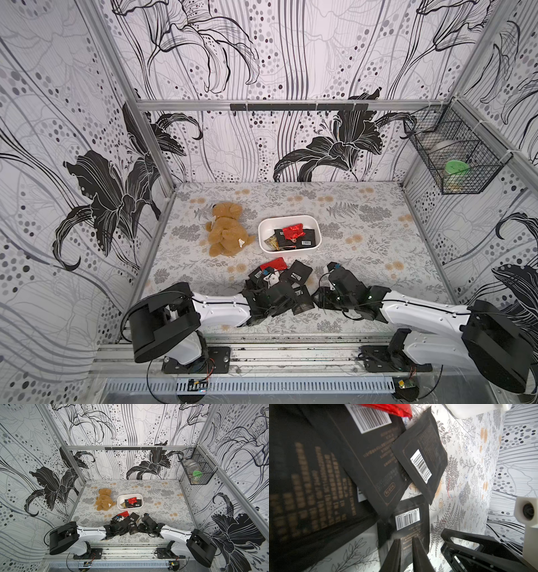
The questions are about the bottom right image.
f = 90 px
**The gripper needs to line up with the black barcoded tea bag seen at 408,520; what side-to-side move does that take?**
right: 0.2 in

